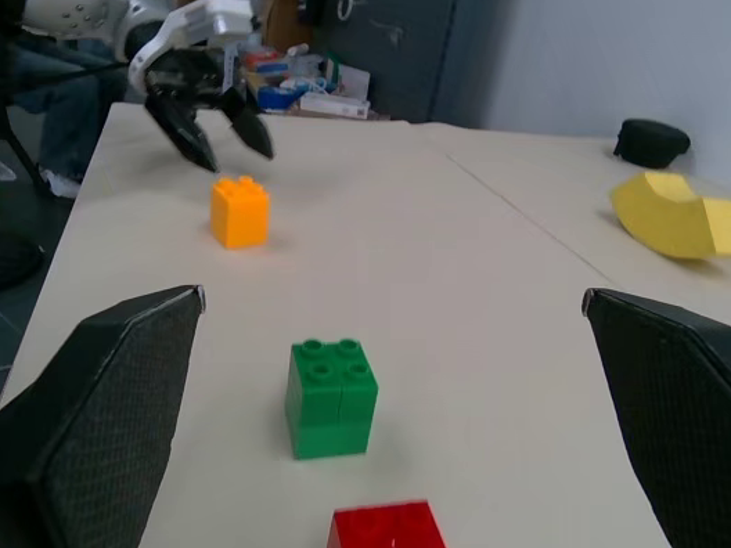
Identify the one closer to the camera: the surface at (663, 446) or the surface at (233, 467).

The surface at (663, 446).

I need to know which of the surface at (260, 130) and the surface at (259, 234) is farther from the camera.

The surface at (260, 130).

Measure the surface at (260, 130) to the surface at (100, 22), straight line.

Around 14.6 centimetres.

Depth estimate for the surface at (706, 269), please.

Around 47.8 centimetres.

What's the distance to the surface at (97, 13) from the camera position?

Around 40.3 centimetres.

